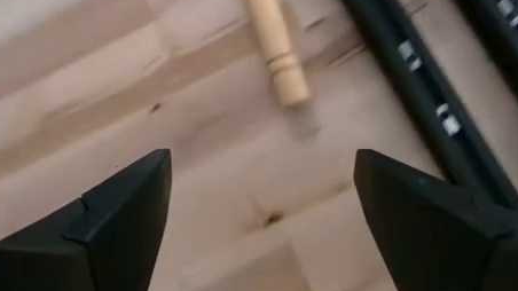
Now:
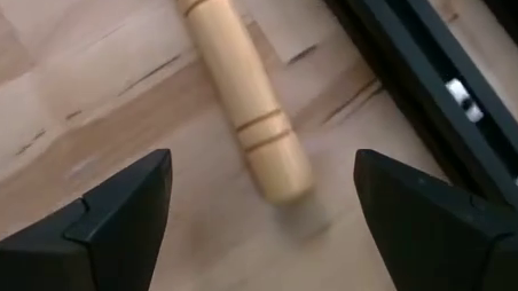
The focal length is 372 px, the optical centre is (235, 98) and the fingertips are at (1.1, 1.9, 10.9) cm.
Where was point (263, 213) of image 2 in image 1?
[278, 116]
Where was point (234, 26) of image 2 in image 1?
[271, 3]
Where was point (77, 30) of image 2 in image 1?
[180, 1]
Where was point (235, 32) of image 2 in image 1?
[272, 7]
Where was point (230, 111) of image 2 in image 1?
[264, 54]
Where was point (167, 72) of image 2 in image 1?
[231, 28]
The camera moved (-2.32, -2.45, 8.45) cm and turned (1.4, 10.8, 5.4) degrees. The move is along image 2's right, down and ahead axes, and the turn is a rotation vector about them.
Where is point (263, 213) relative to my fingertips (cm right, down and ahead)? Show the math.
Same point in image 1: (278, 116)
Lens distortion: small
Corrected for the turn = (278, 116) rotated by (-1.4, -10.8, -5.4) degrees = (210, 124)
Parallax in y = 124 − 213 = -89 px
Pixels from centre = 124 − 98 = 26 px
Depth = (focal length × move down − pixels from centre × move ahead) ÷ parallax = (372 × (-2.45) − 26 × 8.45) ÷ (-89) = (-911.4 − 219.7) ÷ (-89) = -1131.1 ÷ (-89) = 12.7 cm
Right of the camera = (x − centre x) × depth ÷ focal length = (263 − 235) × 12.7 ÷ 372 = 1.0 cm
Down from the camera = (y − centre y) × depth ÷ focal length = (213 − 98) × 12.7 ÷ 372 = 3.9 cm
Offset = (right, down, depth) − fingertips = (1.0, 3.9, 12.7) − (1.1, 1.9, 10.9) = (-0.1, 2.0, 1.8) cm
Between the fingers? no
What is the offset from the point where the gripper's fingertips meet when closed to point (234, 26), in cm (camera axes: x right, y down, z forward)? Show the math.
Same point in image 1: (271, 3)
Lens distortion: small
Corrected for the turn = (271, 3) rotated by (-1.4, -10.8, -5.4) degrees = (192, 13)
Parallax in x = 192 − 234 = -42 px
Pixels from centre = 192 − 235 = -43 px
Depth = (focal length × move right − pixels from centre × move ahead) ÷ parallax = (372 × (-2.32) − (-43) × 8.45) ÷ (-42) = (-863.04 − (-363.35)) ÷ (-42) = -499.69 ÷ (-42) = 11.9 cm
Right of the camera = (x − centre x) × depth ÷ focal length = (234 − 235) × 11.9 ÷ 372 = 0.0 cm
Down from the camera = (y − centre y) × depth ÷ focal length = (26 − 98) × 11.9 ÷ 372 = -2.3 cm
Offset = (right, down, depth) − fingertips = (0.0, -2.3, 11.9) − (1.1, 1.9, 10.9) = (-1.1, -4.2, 1.0) cm
Between the fingers? no
